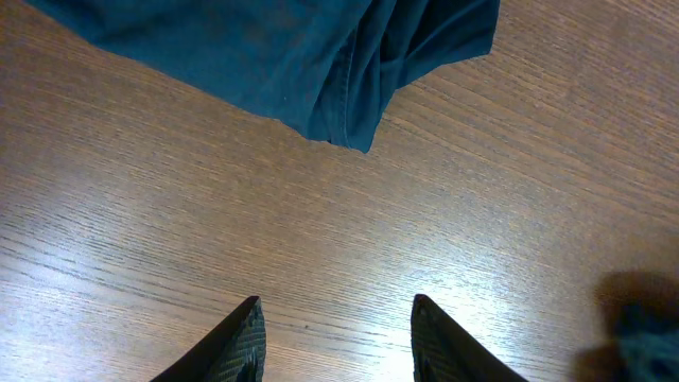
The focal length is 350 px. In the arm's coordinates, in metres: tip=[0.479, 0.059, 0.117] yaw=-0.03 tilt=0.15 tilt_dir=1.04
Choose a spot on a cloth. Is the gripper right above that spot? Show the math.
Cloth: at (305, 59)
Going straight down, the gripper lands at: (325, 182)
Error right in the picture: about -0.010 m
Error up in the picture: about 0.069 m
Picture right, in the arm's axes = (cos(yaw), sin(yaw)) = (cos(-0.03), sin(-0.03)) = (1.000, -0.030)
Picture up, in the arm's axes = (-sin(yaw), cos(yaw)) = (0.030, 1.000)
Move = error right * picture right + error up * picture up = -0.010 * (1.000, -0.030) + 0.069 * (0.030, 1.000) = (-0.008, 0.069) m
Target = tip + move = (0.479, 0.059) + (-0.008, 0.069) = (0.471, 0.128) m
Distance to move = sqrt((-0.008)^2 + 0.069^2) = 0.069 m
Lined up (within 0.02 m)? 0.069 >= 0.02, so no
